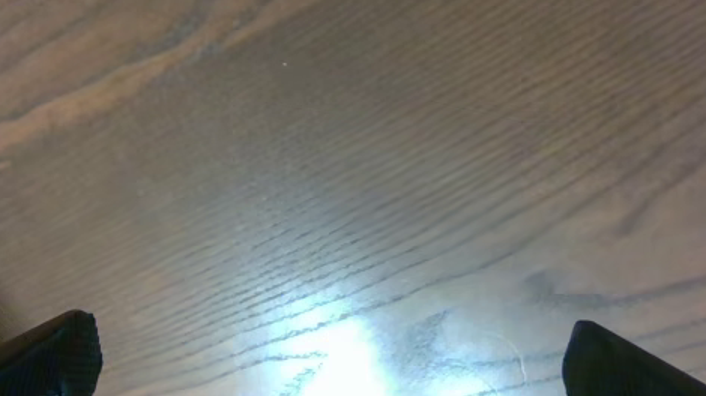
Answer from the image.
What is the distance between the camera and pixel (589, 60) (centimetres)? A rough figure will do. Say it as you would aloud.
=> Twenty-five centimetres.
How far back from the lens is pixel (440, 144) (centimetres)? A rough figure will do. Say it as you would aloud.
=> Twenty-six centimetres.
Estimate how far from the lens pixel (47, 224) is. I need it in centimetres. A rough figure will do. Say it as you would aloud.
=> Twenty-seven centimetres.
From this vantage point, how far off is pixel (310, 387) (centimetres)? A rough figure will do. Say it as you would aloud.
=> Twenty-nine centimetres.
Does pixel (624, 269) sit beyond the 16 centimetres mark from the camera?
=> Yes.
